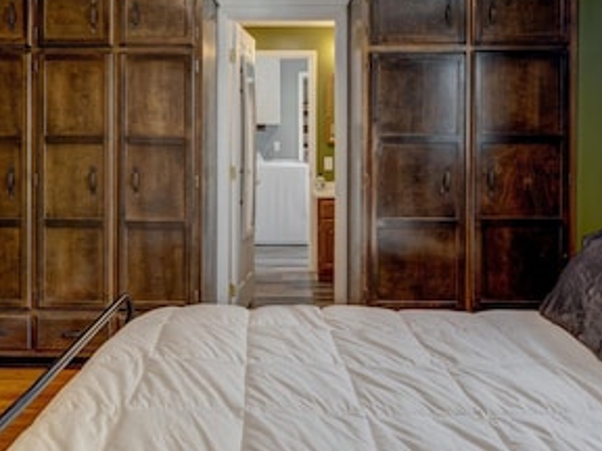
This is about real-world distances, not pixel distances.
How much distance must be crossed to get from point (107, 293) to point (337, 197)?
5.39ft

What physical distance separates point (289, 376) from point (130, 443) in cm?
48

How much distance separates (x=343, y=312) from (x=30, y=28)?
2.46 metres

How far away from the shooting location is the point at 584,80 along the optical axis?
10.0ft

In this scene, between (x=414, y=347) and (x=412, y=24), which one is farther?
(x=412, y=24)

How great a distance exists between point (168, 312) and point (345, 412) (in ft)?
3.14

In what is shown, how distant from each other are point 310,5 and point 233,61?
0.68 m

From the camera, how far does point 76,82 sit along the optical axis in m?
3.06

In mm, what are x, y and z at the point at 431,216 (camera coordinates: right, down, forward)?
(772, -80, 3248)

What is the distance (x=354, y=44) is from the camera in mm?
3524

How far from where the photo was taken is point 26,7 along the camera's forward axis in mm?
2969

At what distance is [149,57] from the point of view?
10.0 feet

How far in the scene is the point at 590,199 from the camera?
3.08 meters

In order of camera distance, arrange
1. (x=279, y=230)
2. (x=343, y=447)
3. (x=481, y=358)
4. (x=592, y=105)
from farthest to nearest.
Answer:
(x=279, y=230), (x=592, y=105), (x=481, y=358), (x=343, y=447)

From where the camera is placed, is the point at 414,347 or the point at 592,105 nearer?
the point at 414,347

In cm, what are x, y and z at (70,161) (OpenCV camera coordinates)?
(-138, -40, 313)

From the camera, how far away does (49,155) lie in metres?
3.12

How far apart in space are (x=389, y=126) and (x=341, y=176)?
70 cm

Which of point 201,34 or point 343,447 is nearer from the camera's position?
point 343,447

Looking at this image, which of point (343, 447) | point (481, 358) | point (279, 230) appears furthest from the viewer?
point (279, 230)

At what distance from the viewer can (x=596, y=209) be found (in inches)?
119

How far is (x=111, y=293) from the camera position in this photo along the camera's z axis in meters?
3.22

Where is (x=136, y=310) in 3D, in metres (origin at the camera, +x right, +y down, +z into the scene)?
(-0.98, 0.48, 3.26)
